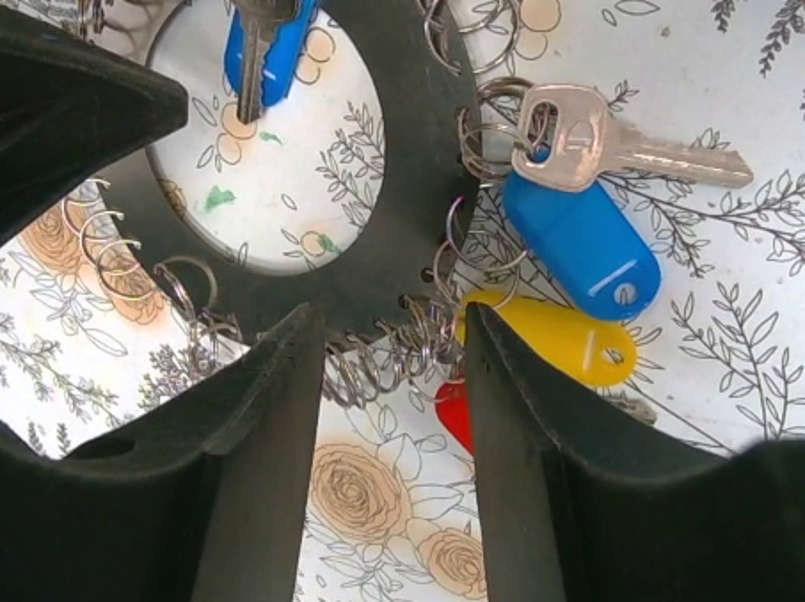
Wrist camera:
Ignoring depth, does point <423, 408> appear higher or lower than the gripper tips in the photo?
lower
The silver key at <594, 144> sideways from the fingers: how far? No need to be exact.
right 46 mm
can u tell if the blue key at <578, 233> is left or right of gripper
right
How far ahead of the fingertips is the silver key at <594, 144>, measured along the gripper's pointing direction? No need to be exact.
37 mm
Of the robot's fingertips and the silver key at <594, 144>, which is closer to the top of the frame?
the silver key at <594, 144>
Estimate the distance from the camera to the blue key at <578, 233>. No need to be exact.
167 mm
